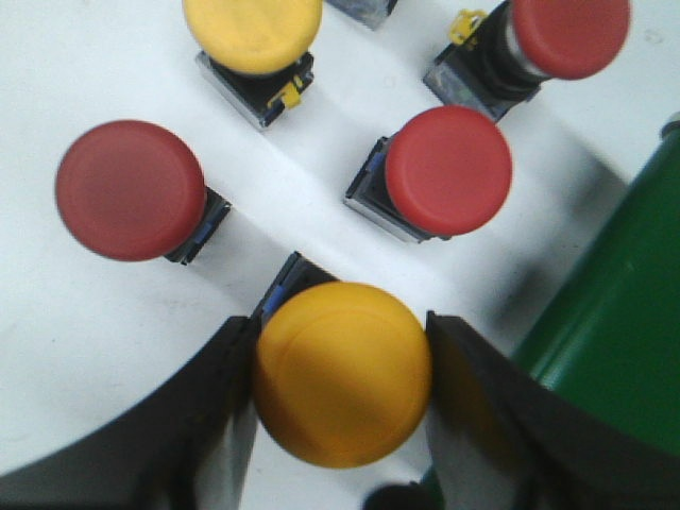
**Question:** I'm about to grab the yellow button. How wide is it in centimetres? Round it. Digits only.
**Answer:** 4

